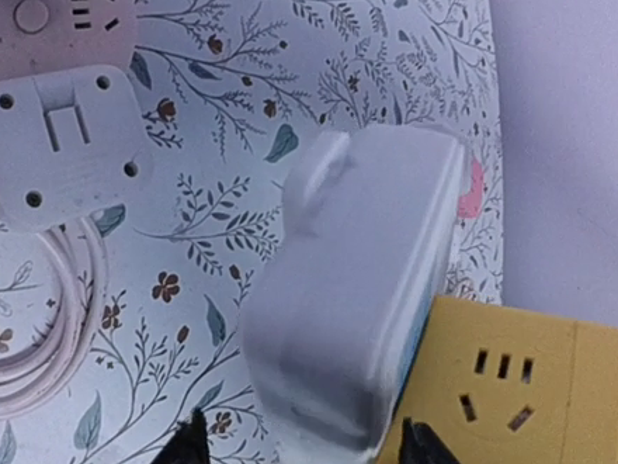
On the horizontal axis of the image, the white plug is positioned relative to the gripper on the left.
best vertical move in the frame to get closer to the white plug: up
